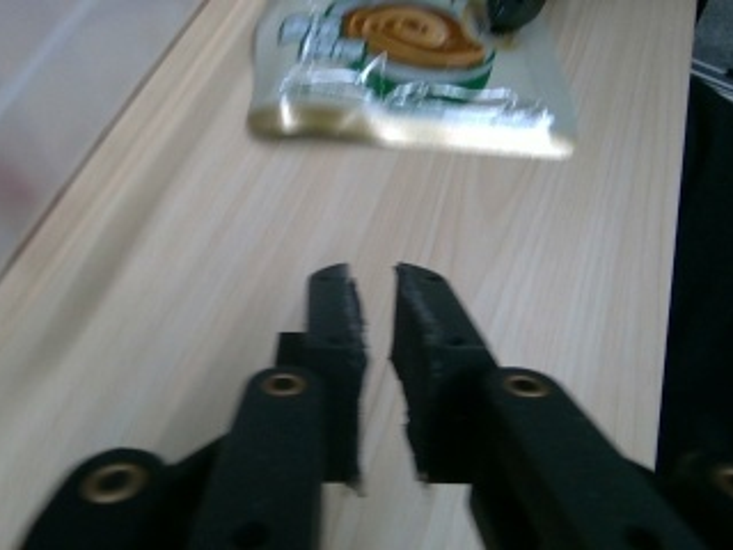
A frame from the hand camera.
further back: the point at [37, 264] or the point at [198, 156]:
point at [198, 156]
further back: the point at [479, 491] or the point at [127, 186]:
point at [127, 186]
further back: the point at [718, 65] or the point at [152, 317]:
point at [718, 65]
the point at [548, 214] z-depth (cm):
18.7
